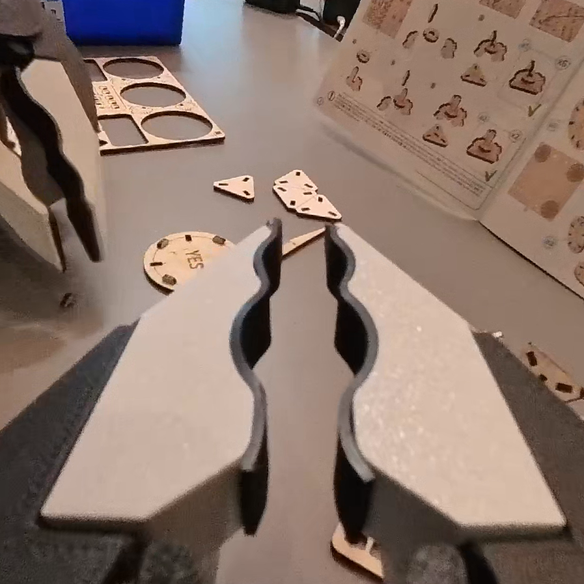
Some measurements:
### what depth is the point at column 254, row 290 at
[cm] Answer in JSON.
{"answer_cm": 10.4}

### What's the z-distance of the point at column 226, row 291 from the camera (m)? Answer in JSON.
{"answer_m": 0.104}

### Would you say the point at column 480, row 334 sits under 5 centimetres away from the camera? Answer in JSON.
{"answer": false}

